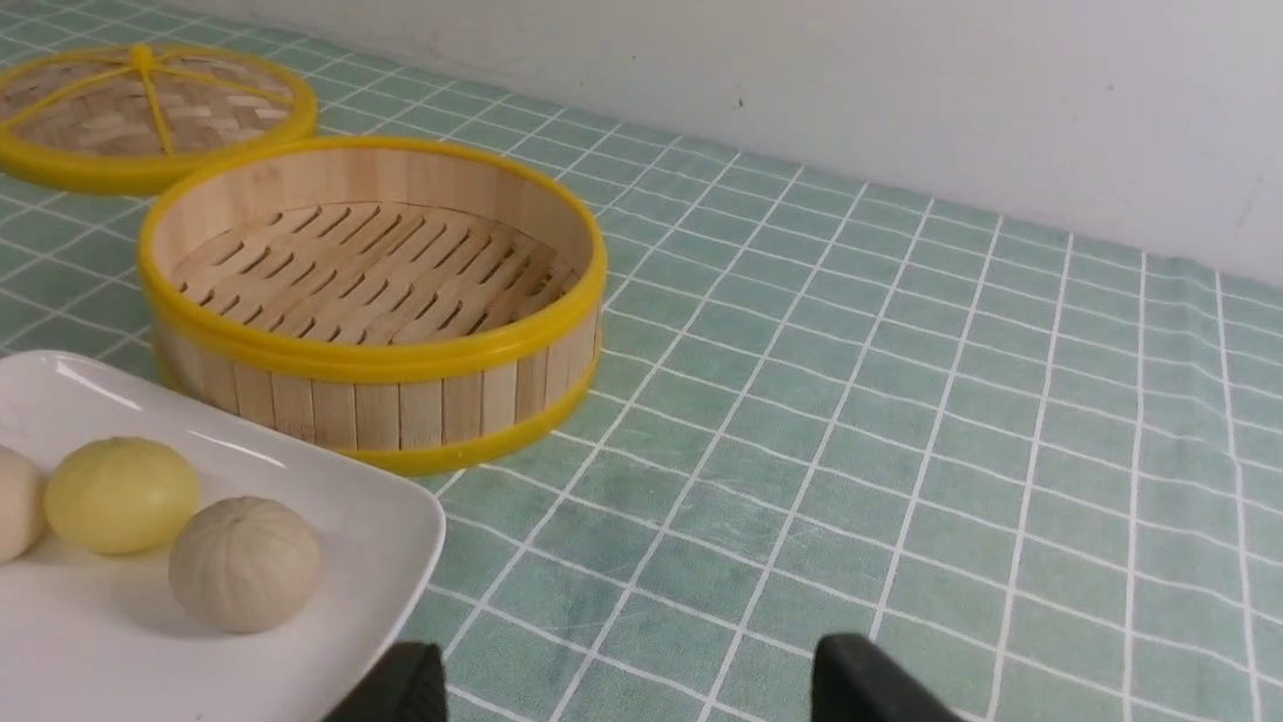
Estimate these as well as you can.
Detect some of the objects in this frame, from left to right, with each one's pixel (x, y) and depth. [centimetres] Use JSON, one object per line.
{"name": "yellow bun", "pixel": [115, 496], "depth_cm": 39.1}
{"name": "bamboo steamer basket", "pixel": [402, 305], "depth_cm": 53.8}

